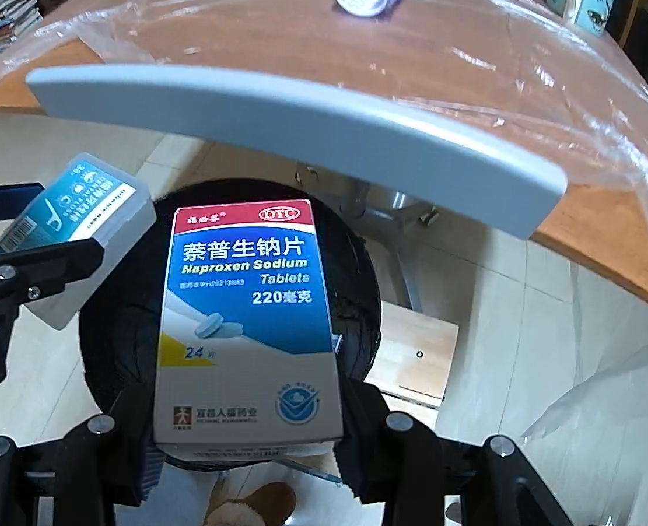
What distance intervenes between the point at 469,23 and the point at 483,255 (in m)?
0.936

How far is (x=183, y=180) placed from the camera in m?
1.114

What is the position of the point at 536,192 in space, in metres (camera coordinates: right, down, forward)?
(0.086, -0.028, 0.124)

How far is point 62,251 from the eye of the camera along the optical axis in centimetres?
10.2

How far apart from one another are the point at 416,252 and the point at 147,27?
0.937 metres

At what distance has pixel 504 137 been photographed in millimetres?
158

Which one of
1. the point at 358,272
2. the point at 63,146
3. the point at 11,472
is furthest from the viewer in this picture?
the point at 63,146

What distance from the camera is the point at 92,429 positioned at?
0.206 ft

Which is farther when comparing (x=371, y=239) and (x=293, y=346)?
(x=371, y=239)

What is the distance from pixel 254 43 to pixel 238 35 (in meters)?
0.019

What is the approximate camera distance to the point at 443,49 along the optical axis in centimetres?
19.7

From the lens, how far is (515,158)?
0.396 ft

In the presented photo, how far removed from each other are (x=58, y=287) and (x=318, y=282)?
0.290 feet

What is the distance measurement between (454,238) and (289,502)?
879 millimetres

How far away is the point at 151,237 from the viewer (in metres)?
0.296

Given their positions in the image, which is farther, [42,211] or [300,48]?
[300,48]

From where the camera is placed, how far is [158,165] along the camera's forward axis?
114.9 cm

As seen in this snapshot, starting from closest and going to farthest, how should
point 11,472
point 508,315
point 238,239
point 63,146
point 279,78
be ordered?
point 11,472
point 238,239
point 279,78
point 508,315
point 63,146

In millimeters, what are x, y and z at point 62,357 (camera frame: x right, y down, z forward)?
(-775, 291, 851)

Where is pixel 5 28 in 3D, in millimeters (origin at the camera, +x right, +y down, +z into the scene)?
(-1286, -1063, 834)

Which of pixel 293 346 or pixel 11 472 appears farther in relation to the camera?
pixel 293 346

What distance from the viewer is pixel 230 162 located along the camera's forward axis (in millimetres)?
1150

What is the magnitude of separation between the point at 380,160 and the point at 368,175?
0.011 metres
